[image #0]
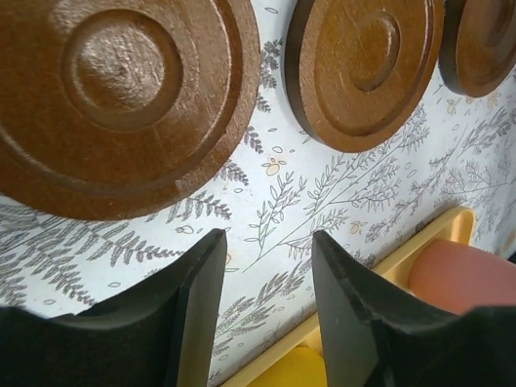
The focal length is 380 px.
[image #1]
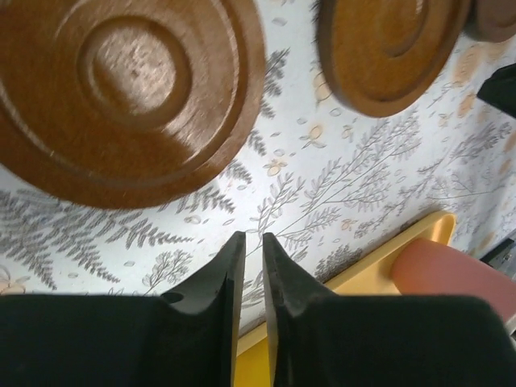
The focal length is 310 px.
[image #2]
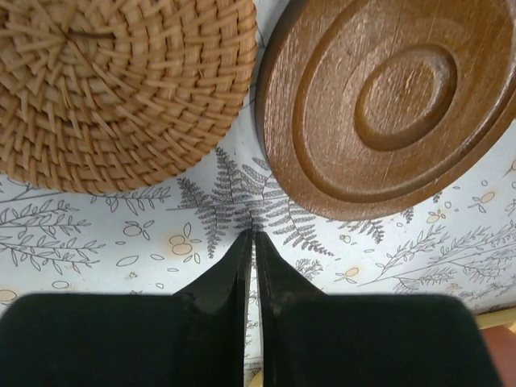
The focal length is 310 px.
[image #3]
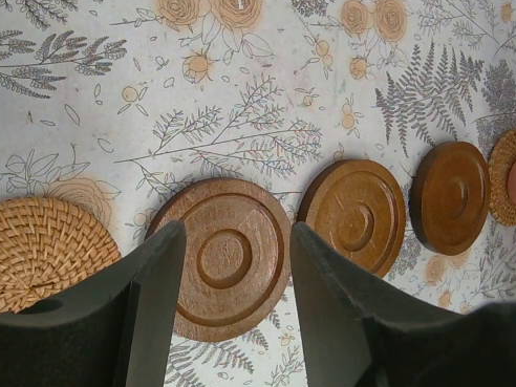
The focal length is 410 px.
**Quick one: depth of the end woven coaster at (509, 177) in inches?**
17.2

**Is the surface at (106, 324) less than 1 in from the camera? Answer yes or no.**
No.

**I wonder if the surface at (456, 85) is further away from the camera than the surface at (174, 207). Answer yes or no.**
Yes.

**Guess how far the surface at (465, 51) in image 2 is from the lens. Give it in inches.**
4.2

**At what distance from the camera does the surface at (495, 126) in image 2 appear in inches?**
5.1

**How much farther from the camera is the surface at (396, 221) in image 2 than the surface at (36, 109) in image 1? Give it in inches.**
2.7

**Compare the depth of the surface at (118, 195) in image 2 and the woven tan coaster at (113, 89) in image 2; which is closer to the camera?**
woven tan coaster at (113, 89) in image 2

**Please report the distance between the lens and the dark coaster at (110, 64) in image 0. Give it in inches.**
5.0

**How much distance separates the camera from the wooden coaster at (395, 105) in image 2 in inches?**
4.5

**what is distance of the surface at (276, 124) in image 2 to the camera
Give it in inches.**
4.1

